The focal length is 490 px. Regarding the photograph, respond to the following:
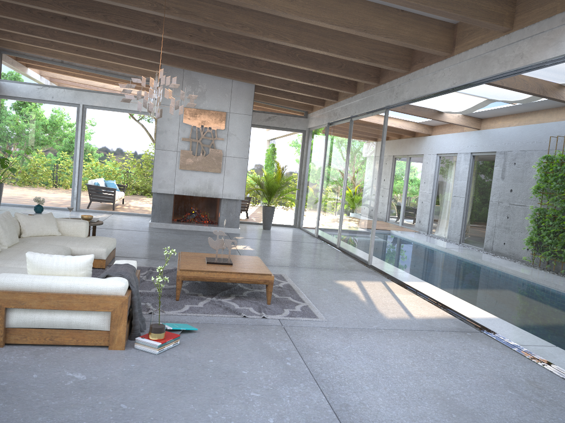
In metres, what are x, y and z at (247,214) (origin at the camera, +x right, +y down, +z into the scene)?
(-0.96, 0.08, 13.38)

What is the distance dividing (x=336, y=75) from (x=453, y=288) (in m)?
3.98

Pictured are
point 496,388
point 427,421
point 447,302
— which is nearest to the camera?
point 427,421

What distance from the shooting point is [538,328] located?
578cm

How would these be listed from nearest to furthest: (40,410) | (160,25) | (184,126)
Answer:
1. (40,410)
2. (160,25)
3. (184,126)

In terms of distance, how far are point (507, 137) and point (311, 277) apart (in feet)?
23.8

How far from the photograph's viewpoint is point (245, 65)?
9.13 meters

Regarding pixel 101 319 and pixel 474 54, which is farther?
pixel 474 54

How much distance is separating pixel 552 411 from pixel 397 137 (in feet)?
49.6

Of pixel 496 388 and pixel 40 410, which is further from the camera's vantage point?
pixel 496 388

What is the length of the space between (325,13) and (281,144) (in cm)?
762

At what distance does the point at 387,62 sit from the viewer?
7.21 metres

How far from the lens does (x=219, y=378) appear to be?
11.3 ft

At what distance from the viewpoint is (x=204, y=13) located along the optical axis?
6656mm

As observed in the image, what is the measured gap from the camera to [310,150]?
13.1 meters

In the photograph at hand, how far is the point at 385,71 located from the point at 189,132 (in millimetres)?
4573

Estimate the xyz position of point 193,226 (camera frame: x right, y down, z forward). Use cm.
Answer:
(-199, 34, 1100)

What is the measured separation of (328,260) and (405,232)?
7105 millimetres

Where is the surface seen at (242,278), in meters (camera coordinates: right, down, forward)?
(-0.43, 0.73, 5.33)

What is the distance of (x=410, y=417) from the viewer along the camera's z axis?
3.13 metres

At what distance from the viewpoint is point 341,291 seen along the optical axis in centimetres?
644

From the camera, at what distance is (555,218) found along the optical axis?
9.82 m
